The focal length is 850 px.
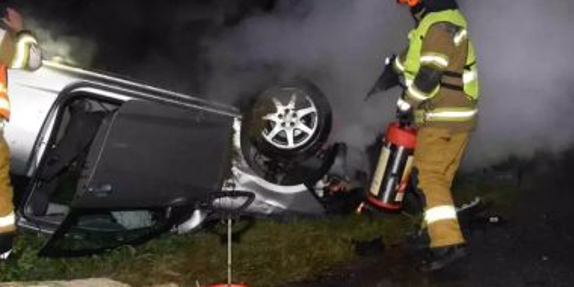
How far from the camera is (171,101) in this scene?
17.2ft

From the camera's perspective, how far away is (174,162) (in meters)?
5.28

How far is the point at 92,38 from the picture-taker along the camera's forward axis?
1056cm

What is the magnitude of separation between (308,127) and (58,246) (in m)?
2.21

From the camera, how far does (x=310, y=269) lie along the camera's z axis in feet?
18.4

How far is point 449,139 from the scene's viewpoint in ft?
19.4

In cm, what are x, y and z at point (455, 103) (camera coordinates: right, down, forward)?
(114, -27, 586)

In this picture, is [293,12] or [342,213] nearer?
[342,213]

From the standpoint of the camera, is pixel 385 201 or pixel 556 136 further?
pixel 556 136

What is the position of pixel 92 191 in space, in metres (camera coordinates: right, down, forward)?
(-1.16, 0.28, 4.97)

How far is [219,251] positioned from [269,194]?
0.57 meters

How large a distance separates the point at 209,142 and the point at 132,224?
0.90 meters

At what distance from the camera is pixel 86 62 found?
817cm

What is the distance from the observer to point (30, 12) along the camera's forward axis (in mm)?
23979

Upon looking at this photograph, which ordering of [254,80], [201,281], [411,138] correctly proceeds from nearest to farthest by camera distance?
[201,281] < [411,138] < [254,80]

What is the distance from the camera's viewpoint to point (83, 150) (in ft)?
18.4

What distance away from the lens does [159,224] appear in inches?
222

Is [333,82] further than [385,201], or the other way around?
[333,82]

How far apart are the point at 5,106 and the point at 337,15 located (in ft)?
12.8

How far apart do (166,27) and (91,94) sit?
4.23 metres

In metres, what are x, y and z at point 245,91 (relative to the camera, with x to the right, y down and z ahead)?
(-0.37, -0.45, 7.34)

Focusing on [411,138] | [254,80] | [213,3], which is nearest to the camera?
[411,138]

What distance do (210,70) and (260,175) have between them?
1951 mm
